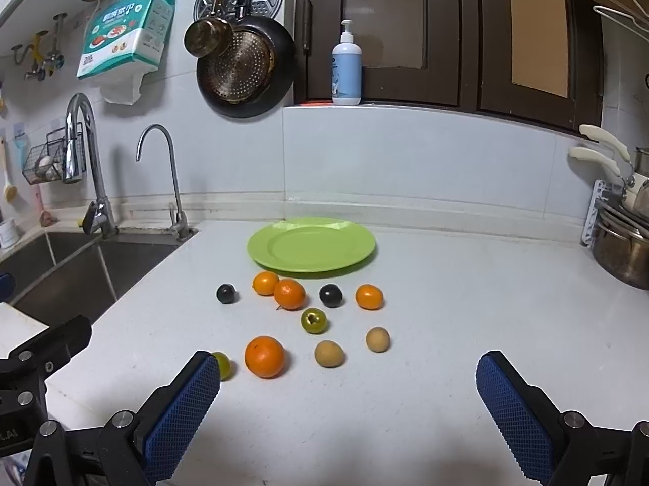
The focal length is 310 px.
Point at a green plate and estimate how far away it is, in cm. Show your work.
Pixel: (311, 246)
Opposite edges: (246, 247), (375, 247)
Span in the image = 375 − 246 = 129 px
Actual span ≈ 21.5 cm
Depth = focal length × actual span ÷ span in the image = 310 × 21.5 ÷ 129 = 51.7 cm
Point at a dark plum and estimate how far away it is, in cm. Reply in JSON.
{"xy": [227, 293], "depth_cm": 38.1}
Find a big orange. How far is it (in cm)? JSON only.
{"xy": [264, 356], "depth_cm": 27.0}
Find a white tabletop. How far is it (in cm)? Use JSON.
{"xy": [445, 317], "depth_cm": 37.4}
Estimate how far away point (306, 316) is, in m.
0.339
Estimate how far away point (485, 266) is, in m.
0.495
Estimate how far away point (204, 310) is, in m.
0.371
